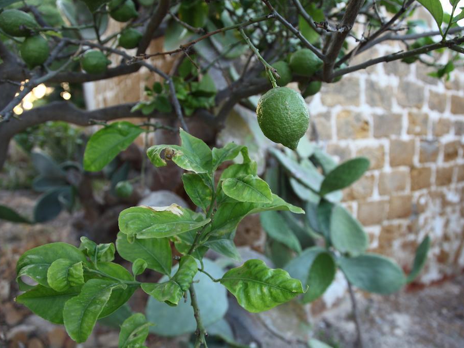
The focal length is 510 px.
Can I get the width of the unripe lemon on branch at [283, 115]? 5.2 cm
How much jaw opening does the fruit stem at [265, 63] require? 0.5 cm
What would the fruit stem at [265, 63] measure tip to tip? 7.1 cm
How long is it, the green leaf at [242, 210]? 9.7 cm
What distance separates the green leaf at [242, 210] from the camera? 54.5 cm
